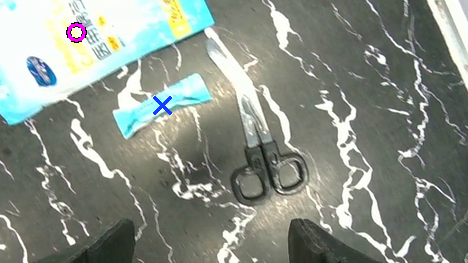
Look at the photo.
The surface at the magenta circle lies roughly 19.2 cm from the fingertips.
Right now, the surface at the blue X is 15.2 cm from the gripper tips.
